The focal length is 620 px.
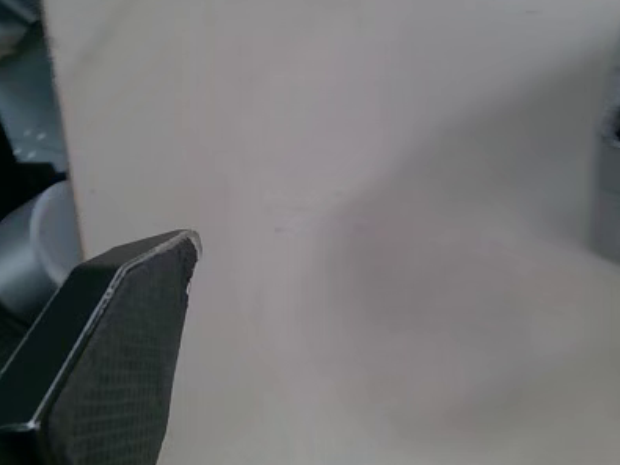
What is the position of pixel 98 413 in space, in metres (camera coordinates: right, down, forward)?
(-0.022, 0.019, 0.068)

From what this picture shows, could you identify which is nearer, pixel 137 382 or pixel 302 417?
pixel 137 382

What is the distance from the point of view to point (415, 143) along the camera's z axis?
0.501 feet

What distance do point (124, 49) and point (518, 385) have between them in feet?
0.567

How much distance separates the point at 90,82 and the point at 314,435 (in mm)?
151

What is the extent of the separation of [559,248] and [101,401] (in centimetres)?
9.6

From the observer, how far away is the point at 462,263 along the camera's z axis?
136mm

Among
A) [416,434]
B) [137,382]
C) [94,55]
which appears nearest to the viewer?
[137,382]

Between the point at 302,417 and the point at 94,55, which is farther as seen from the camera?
the point at 94,55

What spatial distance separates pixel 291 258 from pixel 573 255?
0.068 m

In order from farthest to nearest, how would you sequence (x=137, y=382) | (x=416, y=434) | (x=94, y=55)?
(x=94, y=55) → (x=416, y=434) → (x=137, y=382)

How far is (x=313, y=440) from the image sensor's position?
136 millimetres

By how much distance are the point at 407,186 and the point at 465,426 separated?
0.058m

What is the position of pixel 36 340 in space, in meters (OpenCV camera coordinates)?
(-0.028, 0.011, 0.068)

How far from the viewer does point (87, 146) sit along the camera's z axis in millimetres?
215

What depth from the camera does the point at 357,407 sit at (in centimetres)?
13.4

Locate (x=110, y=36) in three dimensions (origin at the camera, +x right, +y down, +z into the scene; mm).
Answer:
(-71, -70, 223)

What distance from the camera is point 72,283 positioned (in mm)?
76

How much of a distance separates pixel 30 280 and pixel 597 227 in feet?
0.790

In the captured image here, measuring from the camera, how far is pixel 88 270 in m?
0.079

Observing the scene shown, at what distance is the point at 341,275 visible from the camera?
0.147 meters

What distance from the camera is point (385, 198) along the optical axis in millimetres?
151
